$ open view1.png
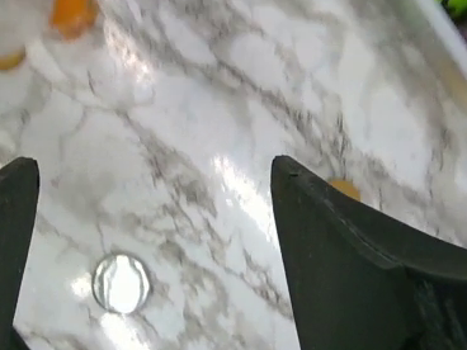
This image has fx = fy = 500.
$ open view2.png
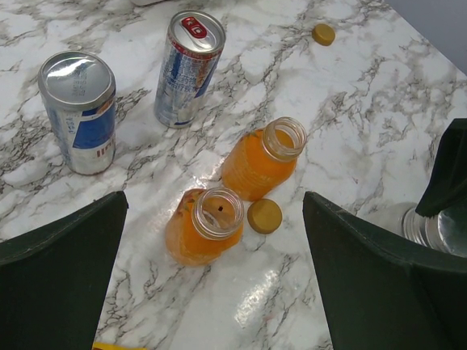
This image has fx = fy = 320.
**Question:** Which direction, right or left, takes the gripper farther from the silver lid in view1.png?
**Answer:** right

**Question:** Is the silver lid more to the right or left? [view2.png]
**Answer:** left

